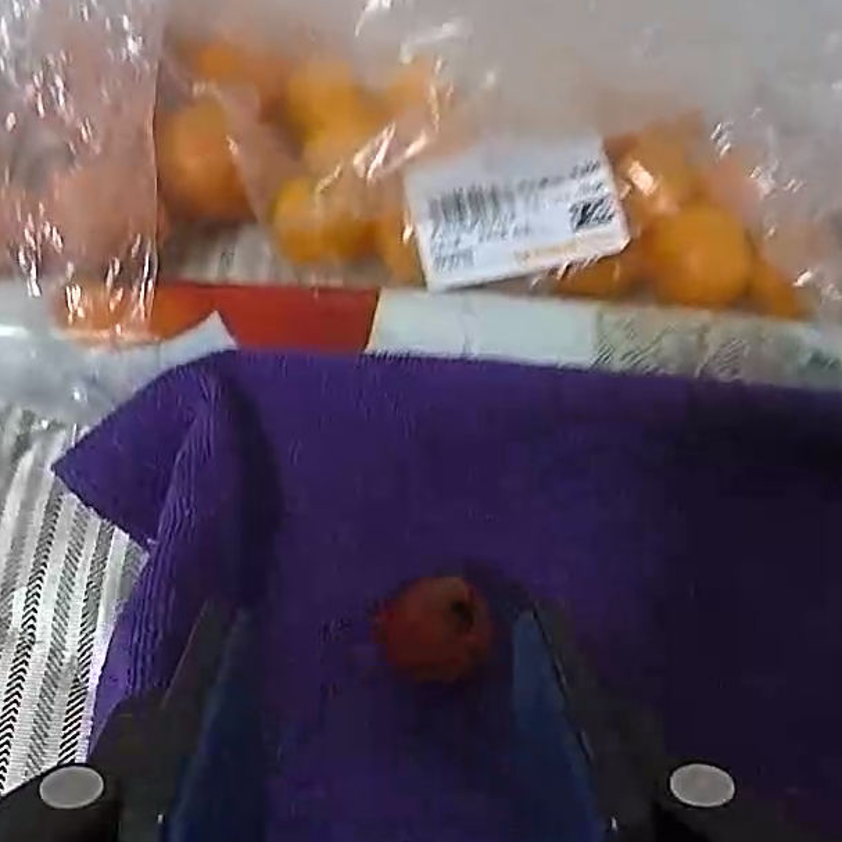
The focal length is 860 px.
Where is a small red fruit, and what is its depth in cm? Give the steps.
Location: (434, 626)
Opposite edges: (384, 657), (487, 606)
Size in the image = √((487 - 384)² + (657 - 606)²) = 115 px
Physical size ≈ 2.4 cm
Distance = focal length × physical size / size in the image = 860 × 2.4 / 115 = 17.9 cm
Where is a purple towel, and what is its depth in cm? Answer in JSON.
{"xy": [746, 556], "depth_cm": 19.5}
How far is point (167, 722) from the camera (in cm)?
8.9
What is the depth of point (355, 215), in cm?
23.5
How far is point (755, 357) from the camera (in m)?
0.200
